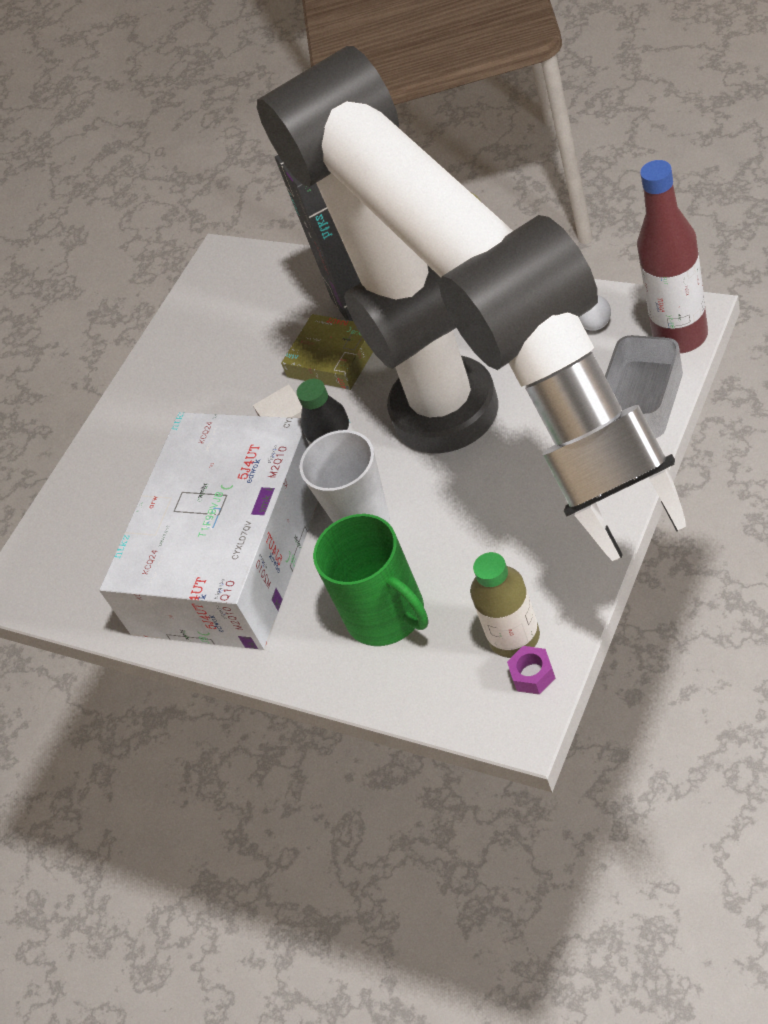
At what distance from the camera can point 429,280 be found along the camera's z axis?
1.47 m

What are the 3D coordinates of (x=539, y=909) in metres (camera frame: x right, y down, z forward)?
(0.219, 0.560, 2.095)

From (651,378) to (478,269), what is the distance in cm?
44.4

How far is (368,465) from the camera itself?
1.48 m

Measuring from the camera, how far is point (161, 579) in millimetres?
1486

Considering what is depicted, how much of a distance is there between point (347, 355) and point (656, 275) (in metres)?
0.37

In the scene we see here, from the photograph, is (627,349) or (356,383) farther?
(356,383)

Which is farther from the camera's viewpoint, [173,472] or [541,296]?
[173,472]

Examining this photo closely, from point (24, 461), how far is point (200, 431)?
1.42 meters

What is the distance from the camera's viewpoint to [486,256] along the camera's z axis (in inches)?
47.61

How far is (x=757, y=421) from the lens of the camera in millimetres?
2515

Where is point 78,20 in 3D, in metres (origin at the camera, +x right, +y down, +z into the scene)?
(-0.796, -1.281, 3.875)

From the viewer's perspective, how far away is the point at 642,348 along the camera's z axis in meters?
1.59

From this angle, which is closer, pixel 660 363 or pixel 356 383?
pixel 660 363

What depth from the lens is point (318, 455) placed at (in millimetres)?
1523

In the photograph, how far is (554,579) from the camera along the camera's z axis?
57.83 inches

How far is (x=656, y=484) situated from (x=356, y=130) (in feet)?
1.34
